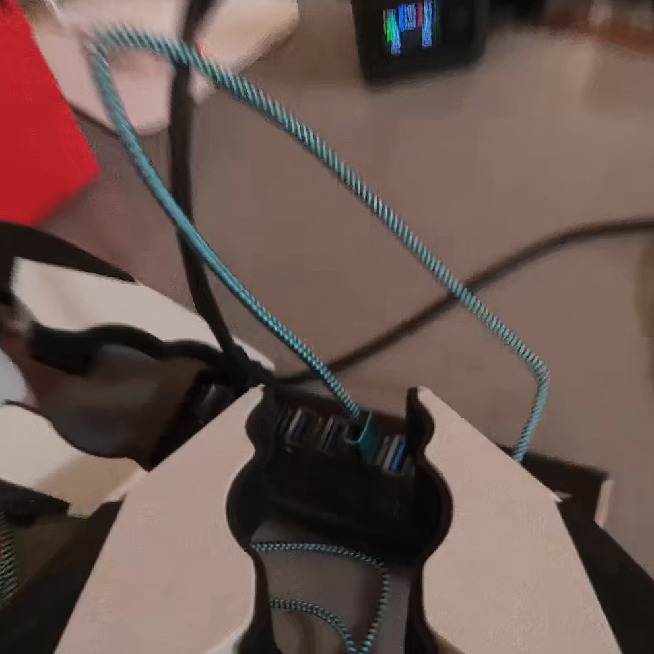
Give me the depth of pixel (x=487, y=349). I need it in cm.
Approx. 24.2 cm
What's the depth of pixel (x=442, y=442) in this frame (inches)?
Approx. 4.2 in
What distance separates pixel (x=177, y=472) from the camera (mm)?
Approx. 99 mm
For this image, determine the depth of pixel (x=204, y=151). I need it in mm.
Approx. 376 mm
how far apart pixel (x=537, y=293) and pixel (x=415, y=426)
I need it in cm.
Approx. 15.5 cm
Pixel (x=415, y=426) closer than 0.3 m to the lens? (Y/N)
Y
